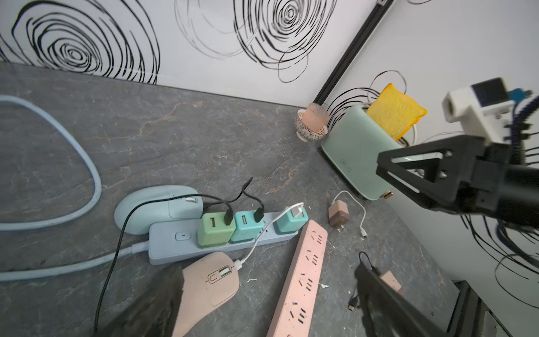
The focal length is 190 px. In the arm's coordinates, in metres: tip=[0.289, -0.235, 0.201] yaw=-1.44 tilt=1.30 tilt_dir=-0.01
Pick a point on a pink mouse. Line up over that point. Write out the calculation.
Pink mouse: pixel (210, 280)
Going straight down, the gripper lands at: (191, 333)
Offset right in the image ~ 0.004 m
Offset up in the image ~ 0.043 m
Image right, in the arm's axes = (cos(yaw), sin(yaw)) = (cos(-1.44), sin(-1.44)) = (0.130, -0.991)
Image up, in the arm's axes = (-sin(yaw), cos(yaw)) = (0.991, 0.130)
Move = offset right * image right + offset up * image up = 0.004 * (0.130, -0.991) + 0.043 * (0.991, 0.130) = (0.043, 0.002) m
New position = tip + move = (0.289, -0.235) + (0.043, 0.002) = (0.332, -0.233) m
Distance to move = sqrt(0.043**2 + 0.002**2) = 0.043 m
Already lined up (within 0.02 m)? 0.043 >= 0.02, so no
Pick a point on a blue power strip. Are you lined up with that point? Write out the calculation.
Blue power strip: pixel (175, 245)
Going straight down, the gripper lands at: (191, 333)
Offset right in the image ~ -0.047 m
Offset up in the image ~ 0.077 m
Image right, in the arm's axes = (cos(yaw), sin(yaw)) = (cos(-1.44), sin(-1.44)) = (0.130, -0.991)
Image up, in the arm's axes = (-sin(yaw), cos(yaw)) = (0.991, 0.130)
Move = offset right * image right + offset up * image up = -0.047 * (0.130, -0.991) + 0.077 * (0.991, 0.130) = (0.070, 0.057) m
New position = tip + move = (0.289, -0.235) + (0.070, 0.057) = (0.359, -0.178) m
Distance to move = sqrt(0.070**2 + 0.057**2) = 0.090 m
Lined up (within 0.02 m)? 0.090 >= 0.02, so no
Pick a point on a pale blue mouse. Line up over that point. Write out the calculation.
Pale blue mouse: pixel (157, 207)
Going straight down, the gripper lands at: (191, 333)
Offset right in the image ~ -0.083 m
Offset up in the image ~ 0.116 m
Image right, in the arm's axes = (cos(yaw), sin(yaw)) = (cos(-1.44), sin(-1.44)) = (0.130, -0.991)
Image up, in the arm's axes = (-sin(yaw), cos(yaw)) = (0.991, 0.130)
Move = offset right * image right + offset up * image up = -0.083 * (0.130, -0.991) + 0.116 * (0.991, 0.130) = (0.104, 0.097) m
New position = tip + move = (0.289, -0.235) + (0.104, 0.097) = (0.393, -0.138) m
Distance to move = sqrt(0.104**2 + 0.097**2) = 0.142 m
Already lined up (within 0.02 m)? 0.142 >= 0.02, so no
